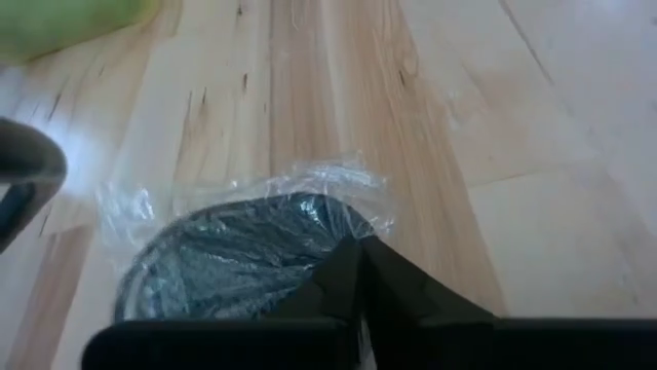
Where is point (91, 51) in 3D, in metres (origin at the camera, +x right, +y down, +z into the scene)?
(-0.200, -0.114, 0.276)

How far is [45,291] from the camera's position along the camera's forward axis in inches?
6.12

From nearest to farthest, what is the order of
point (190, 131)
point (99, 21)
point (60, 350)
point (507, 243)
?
1. point (507, 243)
2. point (60, 350)
3. point (190, 131)
4. point (99, 21)

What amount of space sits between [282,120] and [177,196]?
0.063 metres

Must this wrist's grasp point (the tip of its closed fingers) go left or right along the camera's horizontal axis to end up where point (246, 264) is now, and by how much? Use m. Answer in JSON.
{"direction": "left", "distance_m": 0.042}

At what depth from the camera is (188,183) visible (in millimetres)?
164

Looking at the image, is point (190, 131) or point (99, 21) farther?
point (99, 21)

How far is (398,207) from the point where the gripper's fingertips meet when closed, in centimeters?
2.5

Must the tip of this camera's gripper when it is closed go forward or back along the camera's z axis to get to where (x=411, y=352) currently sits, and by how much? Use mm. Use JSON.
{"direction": "back", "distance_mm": 50}

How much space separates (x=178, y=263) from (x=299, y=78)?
4.31 inches

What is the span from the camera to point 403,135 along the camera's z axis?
14.0cm

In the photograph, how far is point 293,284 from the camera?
0.120m

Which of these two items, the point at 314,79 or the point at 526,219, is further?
the point at 314,79

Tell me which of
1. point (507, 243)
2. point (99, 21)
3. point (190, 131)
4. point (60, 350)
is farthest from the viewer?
point (99, 21)

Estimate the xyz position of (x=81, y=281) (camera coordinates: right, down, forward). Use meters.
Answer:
(-0.115, 0.043, 0.152)

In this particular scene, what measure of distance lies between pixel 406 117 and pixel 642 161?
81mm

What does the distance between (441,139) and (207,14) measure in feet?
0.685

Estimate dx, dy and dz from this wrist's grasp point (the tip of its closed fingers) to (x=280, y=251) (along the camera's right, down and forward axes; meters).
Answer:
(-0.029, 0.005, 0.018)

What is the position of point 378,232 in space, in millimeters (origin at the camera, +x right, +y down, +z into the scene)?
(17, 16, 122)

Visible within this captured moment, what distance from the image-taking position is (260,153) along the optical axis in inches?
6.28

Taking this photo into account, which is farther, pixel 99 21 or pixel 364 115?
pixel 99 21

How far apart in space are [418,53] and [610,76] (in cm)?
7.7

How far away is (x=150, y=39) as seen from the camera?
0.255 meters

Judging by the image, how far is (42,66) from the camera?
29.1cm

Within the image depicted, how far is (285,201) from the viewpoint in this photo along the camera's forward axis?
0.451ft

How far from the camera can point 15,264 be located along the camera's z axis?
6.73 inches

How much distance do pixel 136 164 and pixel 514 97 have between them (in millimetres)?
190
